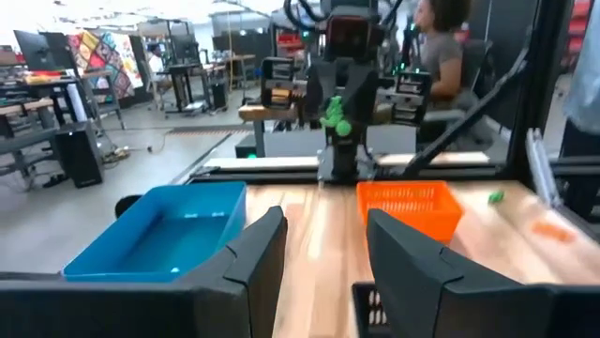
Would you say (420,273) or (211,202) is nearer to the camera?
(420,273)

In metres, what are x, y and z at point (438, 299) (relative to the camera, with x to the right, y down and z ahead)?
(0.028, 0.026, 0.062)

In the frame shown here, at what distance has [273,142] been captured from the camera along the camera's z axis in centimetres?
168.1

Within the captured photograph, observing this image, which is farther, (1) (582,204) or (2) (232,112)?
(2) (232,112)

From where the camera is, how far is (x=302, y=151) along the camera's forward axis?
5.362 feet

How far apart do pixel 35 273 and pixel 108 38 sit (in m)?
4.01

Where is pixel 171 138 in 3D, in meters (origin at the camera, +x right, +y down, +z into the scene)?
(-1.979, -0.499, 4.579)

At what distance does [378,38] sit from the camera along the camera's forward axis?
1.080 feet

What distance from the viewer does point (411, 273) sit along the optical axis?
0.07 m

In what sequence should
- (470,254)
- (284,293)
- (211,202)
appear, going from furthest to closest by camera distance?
1. (211,202)
2. (470,254)
3. (284,293)

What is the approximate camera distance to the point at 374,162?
72.3 centimetres

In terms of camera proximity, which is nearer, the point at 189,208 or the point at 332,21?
the point at 332,21

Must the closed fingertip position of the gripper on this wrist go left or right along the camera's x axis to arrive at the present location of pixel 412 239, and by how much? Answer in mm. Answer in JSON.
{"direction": "right", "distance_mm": 19}

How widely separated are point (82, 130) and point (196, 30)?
280.1 centimetres

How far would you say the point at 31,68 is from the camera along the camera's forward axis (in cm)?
335.0

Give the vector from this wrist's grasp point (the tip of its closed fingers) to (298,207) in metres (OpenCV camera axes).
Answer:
(-0.017, 0.051, 0.497)

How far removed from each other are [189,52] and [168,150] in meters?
2.02

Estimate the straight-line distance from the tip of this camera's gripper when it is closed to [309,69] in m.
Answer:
0.24

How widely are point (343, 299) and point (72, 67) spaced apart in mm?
4520

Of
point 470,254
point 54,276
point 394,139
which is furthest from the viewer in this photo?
point 54,276

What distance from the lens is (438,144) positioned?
2.085 feet

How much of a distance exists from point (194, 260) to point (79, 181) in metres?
3.41

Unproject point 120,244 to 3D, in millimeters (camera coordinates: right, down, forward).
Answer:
(-286, 115, 474)

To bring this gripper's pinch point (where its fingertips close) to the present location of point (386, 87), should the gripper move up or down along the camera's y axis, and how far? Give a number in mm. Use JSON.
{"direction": "up", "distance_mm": 109}

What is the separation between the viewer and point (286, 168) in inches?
30.04

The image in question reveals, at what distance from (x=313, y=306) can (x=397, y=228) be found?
32.1 cm

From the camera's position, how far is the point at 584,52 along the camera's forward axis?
2.16 meters
